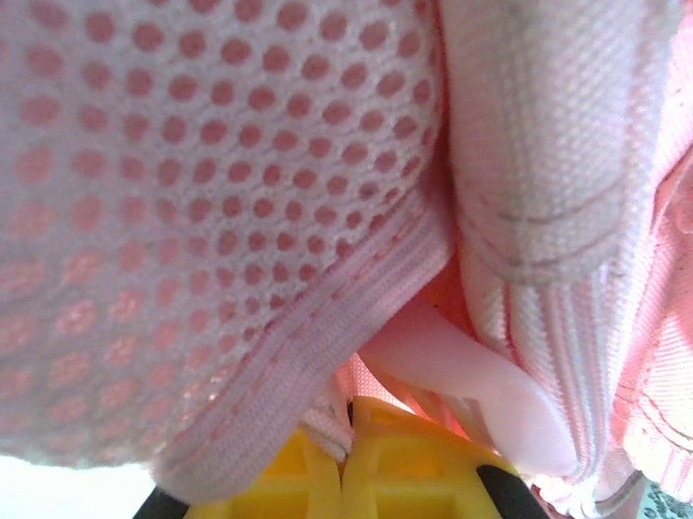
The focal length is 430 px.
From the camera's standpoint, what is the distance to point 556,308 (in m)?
0.06

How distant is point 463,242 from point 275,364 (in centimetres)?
3.4

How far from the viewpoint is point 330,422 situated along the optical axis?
0.07 metres

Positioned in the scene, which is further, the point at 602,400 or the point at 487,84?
the point at 602,400

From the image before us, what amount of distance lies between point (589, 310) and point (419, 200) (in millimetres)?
30

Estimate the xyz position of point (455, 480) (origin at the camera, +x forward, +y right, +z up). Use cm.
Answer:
(6.0, 1.7, -3.1)

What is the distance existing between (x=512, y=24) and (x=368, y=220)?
31mm

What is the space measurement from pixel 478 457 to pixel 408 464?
0.01m

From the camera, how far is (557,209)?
55 mm

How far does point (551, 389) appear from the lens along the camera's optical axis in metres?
0.07

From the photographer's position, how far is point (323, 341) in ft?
0.21

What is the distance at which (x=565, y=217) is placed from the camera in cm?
5.6

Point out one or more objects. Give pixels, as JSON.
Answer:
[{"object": "pink mesh panel", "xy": [162, 216]}]

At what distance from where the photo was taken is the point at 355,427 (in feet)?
0.25

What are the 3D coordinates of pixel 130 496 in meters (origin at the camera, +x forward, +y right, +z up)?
(0.124, -0.062, -0.069)

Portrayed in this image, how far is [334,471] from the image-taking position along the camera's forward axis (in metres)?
0.06
